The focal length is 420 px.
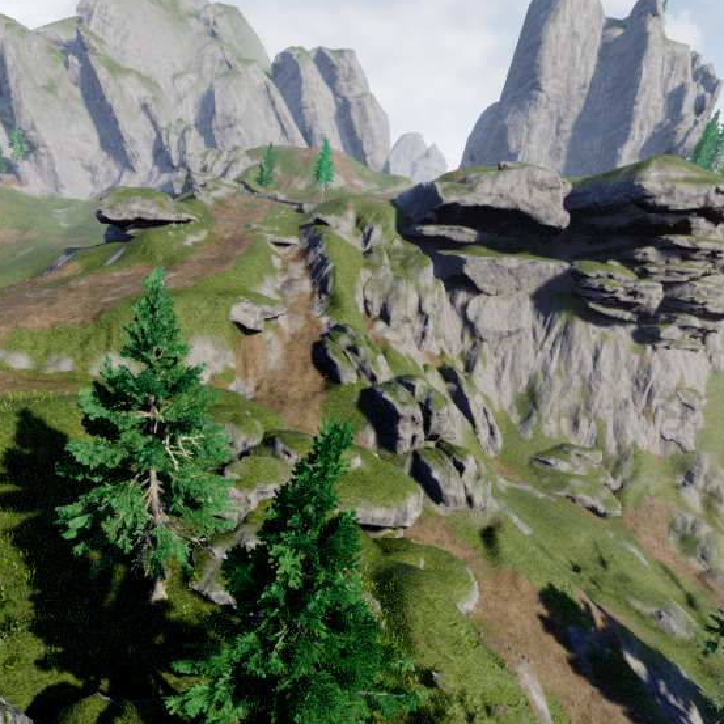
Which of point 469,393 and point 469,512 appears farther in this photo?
point 469,393

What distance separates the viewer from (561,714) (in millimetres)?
24582

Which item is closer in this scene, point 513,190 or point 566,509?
point 566,509

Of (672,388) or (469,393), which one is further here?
(672,388)

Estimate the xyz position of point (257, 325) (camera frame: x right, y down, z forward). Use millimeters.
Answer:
(-10041, -3465, 39375)

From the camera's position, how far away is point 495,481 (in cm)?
5254

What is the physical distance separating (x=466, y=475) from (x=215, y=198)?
6163cm

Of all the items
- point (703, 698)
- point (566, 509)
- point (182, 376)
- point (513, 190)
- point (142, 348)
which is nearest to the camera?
point (142, 348)

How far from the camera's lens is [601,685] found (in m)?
26.9

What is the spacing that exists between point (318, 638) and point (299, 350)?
36.5 m

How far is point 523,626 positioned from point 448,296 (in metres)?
49.0

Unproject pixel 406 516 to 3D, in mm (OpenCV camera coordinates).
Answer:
(2424, 8643, 23397)

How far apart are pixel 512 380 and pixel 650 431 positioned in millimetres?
20616

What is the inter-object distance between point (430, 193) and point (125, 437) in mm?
65212

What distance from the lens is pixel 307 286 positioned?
173ft

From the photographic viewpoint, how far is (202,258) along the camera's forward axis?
161 feet

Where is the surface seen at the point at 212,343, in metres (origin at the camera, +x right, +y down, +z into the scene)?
(-14.00, -1.70, 38.40)

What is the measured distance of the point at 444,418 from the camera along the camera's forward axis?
35929mm

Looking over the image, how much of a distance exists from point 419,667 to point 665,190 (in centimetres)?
6825

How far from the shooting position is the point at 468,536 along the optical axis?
32746 millimetres

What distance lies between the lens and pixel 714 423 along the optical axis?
66884 millimetres

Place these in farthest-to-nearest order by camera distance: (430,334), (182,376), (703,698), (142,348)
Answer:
(430,334) → (703,698) → (182,376) → (142,348)

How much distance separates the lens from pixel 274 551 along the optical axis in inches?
292
